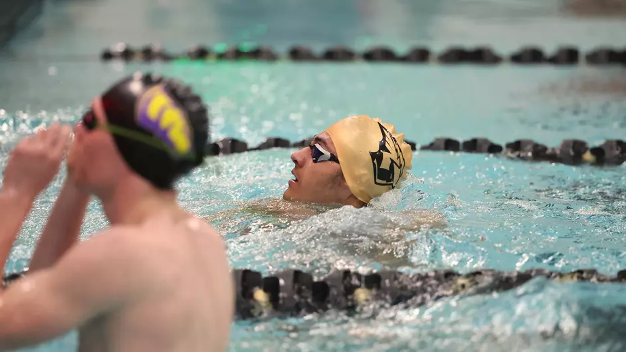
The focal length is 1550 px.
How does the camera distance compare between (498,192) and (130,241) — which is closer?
(130,241)

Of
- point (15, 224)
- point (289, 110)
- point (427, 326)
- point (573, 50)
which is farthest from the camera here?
point (573, 50)

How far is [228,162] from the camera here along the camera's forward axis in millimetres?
11625

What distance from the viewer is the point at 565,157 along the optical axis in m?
12.0

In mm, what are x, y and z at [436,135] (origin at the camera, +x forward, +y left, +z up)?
(13914, -1108, 361)

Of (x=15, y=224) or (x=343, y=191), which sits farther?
(x=343, y=191)

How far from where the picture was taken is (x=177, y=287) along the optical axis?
345 centimetres

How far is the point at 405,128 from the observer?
1446 cm

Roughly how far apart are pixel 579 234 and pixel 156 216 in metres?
5.32

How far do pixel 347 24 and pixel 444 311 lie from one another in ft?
63.2

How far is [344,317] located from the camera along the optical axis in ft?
20.7

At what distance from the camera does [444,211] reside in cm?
902

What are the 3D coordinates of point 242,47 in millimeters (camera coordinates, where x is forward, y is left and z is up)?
(20812, 951, 1729)

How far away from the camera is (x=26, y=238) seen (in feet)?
26.2

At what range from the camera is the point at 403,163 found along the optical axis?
338 inches

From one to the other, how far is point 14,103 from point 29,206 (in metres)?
11.0

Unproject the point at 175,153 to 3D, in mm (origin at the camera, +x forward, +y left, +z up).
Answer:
(3500, 310, 52)

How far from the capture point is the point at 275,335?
6.04 m

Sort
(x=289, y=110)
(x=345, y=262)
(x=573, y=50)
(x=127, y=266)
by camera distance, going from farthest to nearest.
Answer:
(x=573, y=50) > (x=289, y=110) > (x=345, y=262) > (x=127, y=266)

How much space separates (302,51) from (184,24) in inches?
219

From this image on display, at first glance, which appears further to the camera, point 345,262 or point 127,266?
point 345,262

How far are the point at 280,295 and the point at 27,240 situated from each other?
1.97m

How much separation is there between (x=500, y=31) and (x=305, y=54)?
5214 mm
